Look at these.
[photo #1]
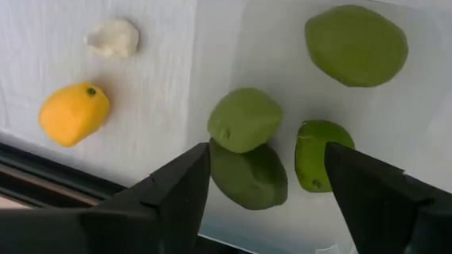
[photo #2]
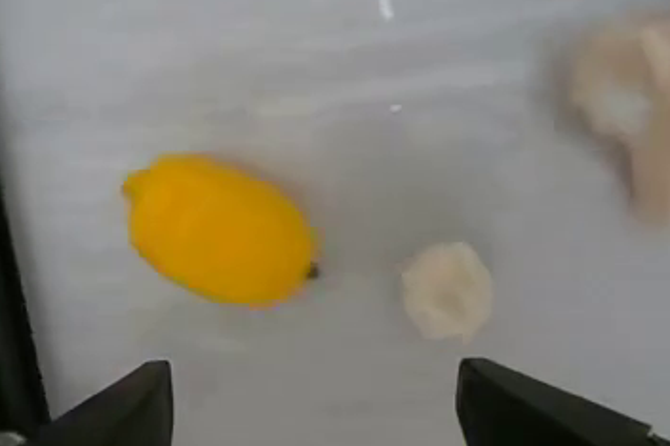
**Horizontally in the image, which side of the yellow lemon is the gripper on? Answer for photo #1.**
right

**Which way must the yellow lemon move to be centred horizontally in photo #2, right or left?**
right

